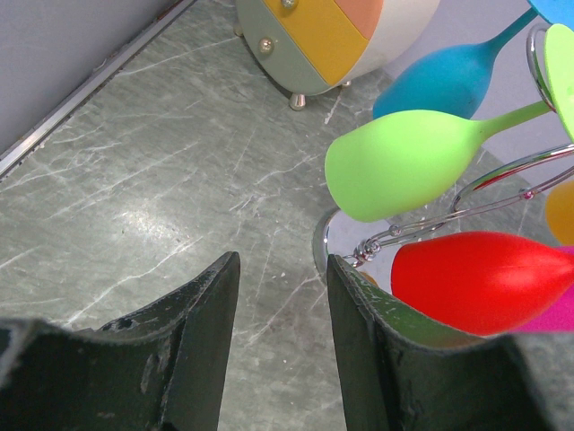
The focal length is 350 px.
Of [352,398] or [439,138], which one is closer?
[352,398]

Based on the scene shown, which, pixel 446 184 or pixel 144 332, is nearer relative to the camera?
pixel 144 332

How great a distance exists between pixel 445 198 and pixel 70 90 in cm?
61.0

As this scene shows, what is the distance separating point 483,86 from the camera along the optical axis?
28.8 centimetres

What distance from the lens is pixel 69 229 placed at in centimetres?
36.0

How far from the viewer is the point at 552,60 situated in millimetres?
164

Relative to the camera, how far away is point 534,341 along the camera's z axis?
3.5 centimetres

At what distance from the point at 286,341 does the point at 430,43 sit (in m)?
0.573

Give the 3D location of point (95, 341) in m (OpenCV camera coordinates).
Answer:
(-0.025, 0.016, 0.045)

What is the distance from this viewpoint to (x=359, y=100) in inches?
25.01

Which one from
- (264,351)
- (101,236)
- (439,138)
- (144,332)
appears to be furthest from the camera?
(264,351)

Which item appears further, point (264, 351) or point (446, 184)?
point (264, 351)

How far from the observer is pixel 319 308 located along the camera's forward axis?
446 millimetres

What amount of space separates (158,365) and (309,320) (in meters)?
0.387

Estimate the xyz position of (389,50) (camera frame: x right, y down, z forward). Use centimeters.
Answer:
(14.4, -23.2, 48.4)

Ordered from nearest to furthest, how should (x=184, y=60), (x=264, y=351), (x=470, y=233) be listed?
1. (x=470, y=233)
2. (x=264, y=351)
3. (x=184, y=60)

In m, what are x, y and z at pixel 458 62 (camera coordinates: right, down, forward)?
(0.141, -0.127, 0.284)

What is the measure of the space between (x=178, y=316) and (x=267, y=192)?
0.403m

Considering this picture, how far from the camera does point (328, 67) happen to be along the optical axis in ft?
1.489

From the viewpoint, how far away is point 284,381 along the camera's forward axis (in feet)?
1.294

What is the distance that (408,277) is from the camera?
0.267 metres

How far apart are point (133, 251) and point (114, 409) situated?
1.166 feet

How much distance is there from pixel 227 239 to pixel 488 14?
0.549 metres
